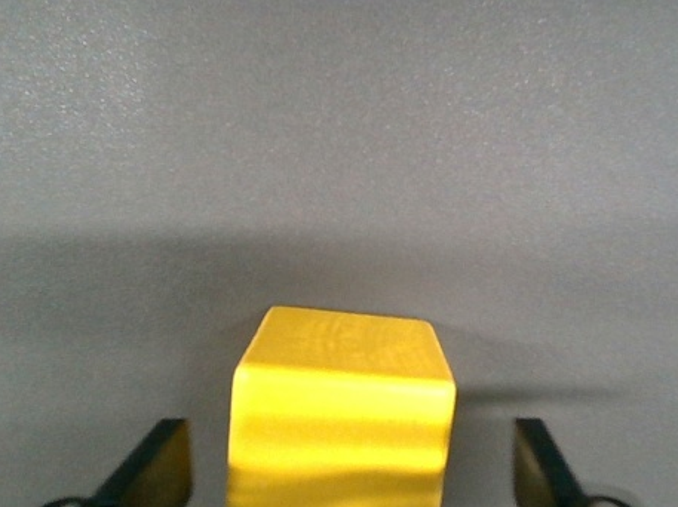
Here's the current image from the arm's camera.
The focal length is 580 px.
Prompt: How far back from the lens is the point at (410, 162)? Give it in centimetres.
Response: 16.6

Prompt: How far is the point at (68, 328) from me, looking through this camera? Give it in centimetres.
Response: 17.7

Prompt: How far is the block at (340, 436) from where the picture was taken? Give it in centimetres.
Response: 12.8

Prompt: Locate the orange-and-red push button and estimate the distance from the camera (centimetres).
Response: Not in this picture.

